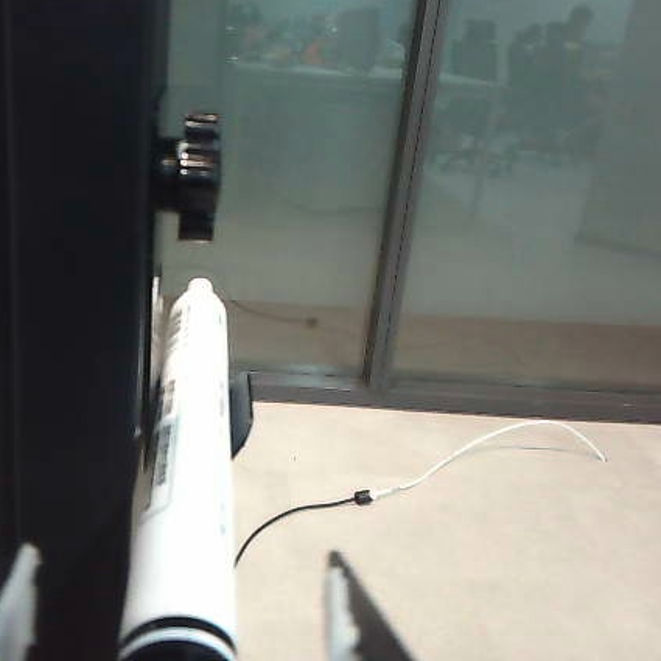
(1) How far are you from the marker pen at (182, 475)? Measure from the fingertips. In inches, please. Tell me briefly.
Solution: The marker pen at (182, 475) sits 0.8 inches from the gripper's fingertips.
